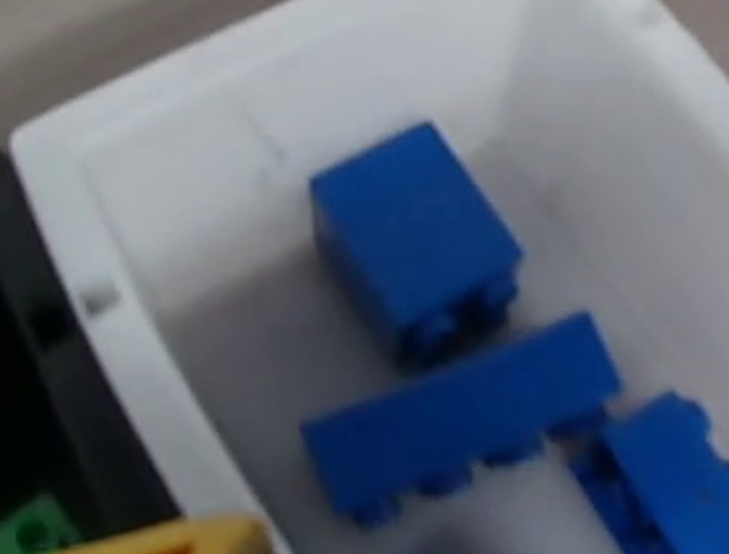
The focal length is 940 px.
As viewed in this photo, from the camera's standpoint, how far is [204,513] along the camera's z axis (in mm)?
130

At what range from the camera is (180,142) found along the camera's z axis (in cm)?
16.6

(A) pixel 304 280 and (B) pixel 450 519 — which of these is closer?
(B) pixel 450 519

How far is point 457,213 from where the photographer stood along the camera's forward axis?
0.644ft

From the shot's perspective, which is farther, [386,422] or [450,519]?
[450,519]

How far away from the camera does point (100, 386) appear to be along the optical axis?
137mm

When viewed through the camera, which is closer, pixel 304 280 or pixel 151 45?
pixel 304 280

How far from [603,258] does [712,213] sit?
0.050 m

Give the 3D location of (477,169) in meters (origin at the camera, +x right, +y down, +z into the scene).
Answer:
(0.029, -0.028, 0.235)

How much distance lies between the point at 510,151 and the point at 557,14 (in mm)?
56

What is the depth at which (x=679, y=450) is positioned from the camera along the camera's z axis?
17.7 cm

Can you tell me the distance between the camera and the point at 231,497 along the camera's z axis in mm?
131

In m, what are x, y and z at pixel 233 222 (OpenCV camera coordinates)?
(-0.028, -0.011, 0.198)

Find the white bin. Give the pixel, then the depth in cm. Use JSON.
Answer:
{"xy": [623, 7], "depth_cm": 16.6}

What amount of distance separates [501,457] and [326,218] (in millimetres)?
62

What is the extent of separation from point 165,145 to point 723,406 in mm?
135

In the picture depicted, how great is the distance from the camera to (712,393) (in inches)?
8.00

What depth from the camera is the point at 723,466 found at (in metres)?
0.176
